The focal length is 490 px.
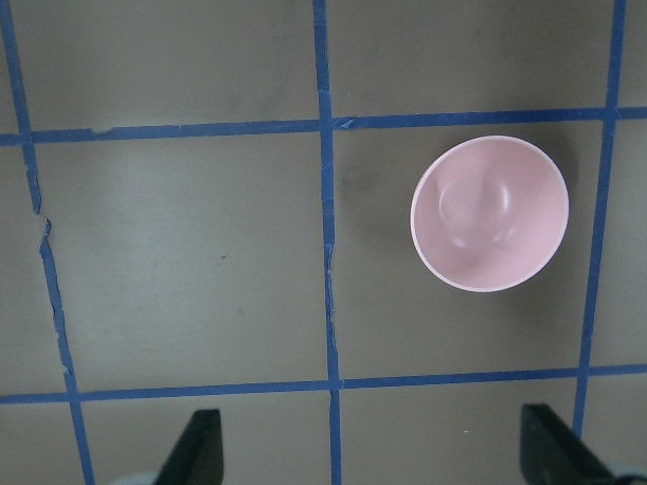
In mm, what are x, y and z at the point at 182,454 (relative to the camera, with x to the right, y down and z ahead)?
(-34, 51, 119)

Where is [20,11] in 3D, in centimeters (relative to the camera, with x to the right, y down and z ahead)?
(-23.0, -17.6, 37.5)

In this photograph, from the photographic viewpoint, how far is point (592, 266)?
43.3cm

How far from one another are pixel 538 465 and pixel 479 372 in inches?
13.42

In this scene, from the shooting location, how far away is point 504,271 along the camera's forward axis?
396 millimetres

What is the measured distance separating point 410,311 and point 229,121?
0.23 metres

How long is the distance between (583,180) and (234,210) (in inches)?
11.71

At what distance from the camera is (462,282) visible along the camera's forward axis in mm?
383

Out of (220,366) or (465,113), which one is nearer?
(465,113)

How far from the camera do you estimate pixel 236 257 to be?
1.396ft

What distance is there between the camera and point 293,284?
433 millimetres

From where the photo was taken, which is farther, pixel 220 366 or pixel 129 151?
pixel 220 366

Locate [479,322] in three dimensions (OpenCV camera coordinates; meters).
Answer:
(0.141, 0.073, 0.445)

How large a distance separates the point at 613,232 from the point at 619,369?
5.30 inches

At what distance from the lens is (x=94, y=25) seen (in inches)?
14.88

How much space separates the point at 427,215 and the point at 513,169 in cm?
7.6

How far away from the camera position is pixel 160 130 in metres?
0.40

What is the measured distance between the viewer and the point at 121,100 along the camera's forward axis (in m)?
0.39

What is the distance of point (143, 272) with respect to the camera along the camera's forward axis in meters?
0.43

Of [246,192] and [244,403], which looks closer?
[246,192]

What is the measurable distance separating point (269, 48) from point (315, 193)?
119 millimetres
